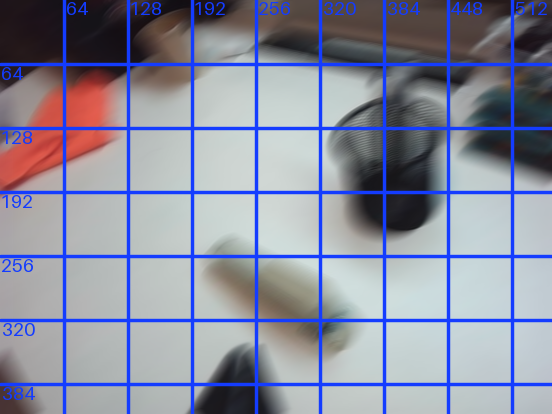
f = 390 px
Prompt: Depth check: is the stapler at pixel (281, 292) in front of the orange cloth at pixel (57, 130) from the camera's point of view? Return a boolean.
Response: true

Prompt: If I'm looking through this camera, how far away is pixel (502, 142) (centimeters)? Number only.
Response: 40.9

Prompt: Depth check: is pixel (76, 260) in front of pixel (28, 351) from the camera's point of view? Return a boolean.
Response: false

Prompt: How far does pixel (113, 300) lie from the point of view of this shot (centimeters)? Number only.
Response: 42.6

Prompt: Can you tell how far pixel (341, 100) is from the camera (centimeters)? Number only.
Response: 54.2

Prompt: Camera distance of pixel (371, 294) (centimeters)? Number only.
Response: 35.3

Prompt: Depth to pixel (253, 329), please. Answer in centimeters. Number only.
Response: 36.1

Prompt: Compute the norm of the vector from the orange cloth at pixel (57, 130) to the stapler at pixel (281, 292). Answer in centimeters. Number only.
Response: 53.9

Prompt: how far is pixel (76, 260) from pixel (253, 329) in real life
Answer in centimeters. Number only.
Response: 25.8

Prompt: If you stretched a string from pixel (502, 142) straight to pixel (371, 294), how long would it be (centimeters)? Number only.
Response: 21.5

